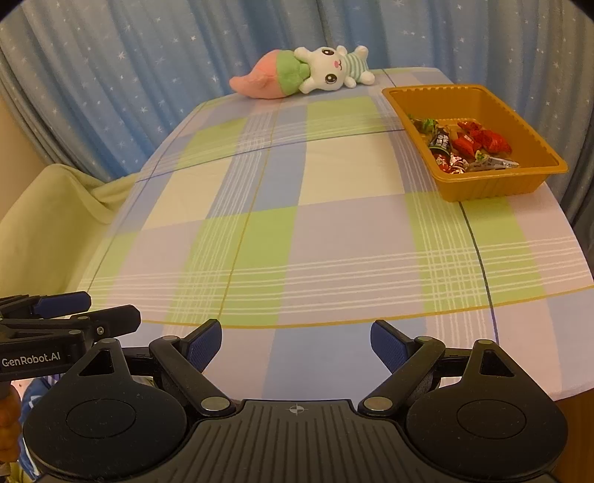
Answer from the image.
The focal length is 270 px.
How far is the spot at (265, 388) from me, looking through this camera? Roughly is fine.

roughly 10 inches

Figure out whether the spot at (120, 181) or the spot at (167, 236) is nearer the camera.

the spot at (167, 236)

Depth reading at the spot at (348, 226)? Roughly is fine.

roughly 13 inches

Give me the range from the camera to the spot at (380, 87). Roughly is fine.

roughly 23 inches

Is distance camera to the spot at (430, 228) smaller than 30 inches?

yes

